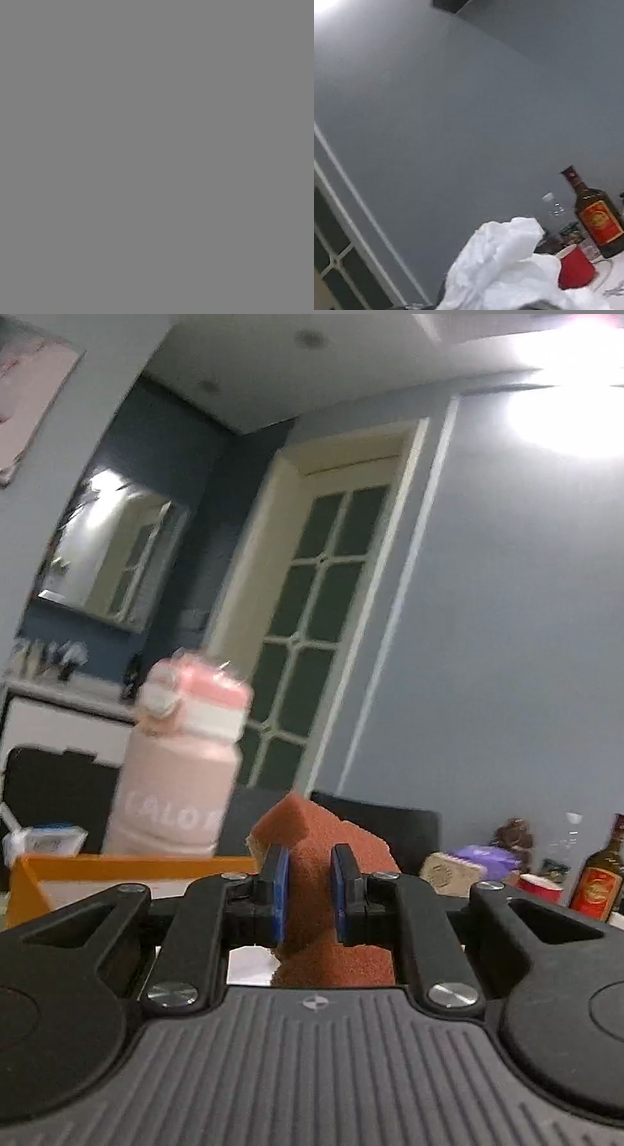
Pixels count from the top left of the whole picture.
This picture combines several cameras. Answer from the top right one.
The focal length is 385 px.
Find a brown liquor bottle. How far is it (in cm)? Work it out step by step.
Location: (600, 214)
Endpoints: (578, 220), (611, 199)
Size in pixels = √((611 - 578)² + (220 - 199)²) = 39 px
Physical size ≈ 9.6 cm
Distance = focal length · physical size / size in pixels = 385 · 9.6 / 39 = 94.8 cm
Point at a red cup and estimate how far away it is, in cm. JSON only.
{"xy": [576, 270], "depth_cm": 83.9}
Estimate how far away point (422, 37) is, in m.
1.188
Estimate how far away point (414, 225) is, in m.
1.374
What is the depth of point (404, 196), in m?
1.364
